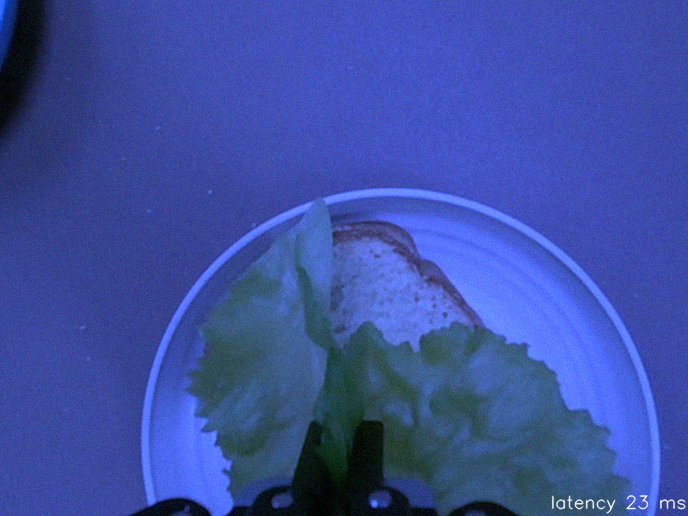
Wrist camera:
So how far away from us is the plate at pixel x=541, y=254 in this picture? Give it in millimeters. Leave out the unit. 222
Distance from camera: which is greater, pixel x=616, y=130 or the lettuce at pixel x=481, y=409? pixel x=616, y=130
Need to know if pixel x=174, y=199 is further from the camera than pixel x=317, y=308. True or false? True.
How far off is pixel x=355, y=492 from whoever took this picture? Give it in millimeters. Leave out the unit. 125
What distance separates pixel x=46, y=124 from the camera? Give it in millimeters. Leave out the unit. 280
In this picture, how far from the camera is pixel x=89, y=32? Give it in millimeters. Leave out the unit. 277
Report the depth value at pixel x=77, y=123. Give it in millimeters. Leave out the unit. 277
